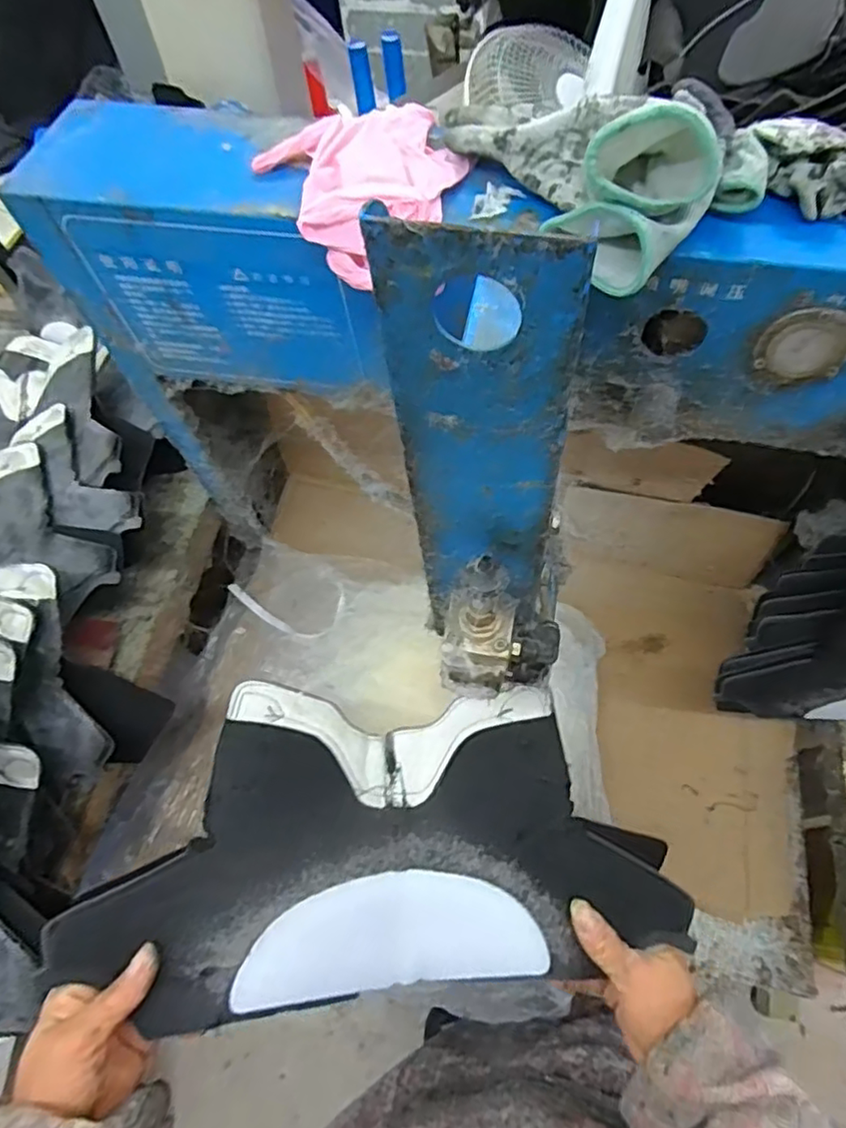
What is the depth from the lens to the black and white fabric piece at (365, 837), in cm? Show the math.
Opposite edges: (43, 935), (667, 845)
Physical span parallel to the image plane: about 41.5 cm
Apparent span = sqrt((667 - 43)^2 + (935 - 845)^2) = 630 px
Focal length: about 620 px
Depth = focal length * physical span / apparent span = 620 * 41.5 / 630 = 40.8 cm
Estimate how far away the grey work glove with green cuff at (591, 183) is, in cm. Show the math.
Opposite edges: (443, 143), (722, 143)
Physical span parallel to the image plane: about 15.8 cm
Apparent span = 722 - 443 = 279 px
Depth = focal length * physical span / apparent span = 620 * 15.8 / 279 = 35.1 cm
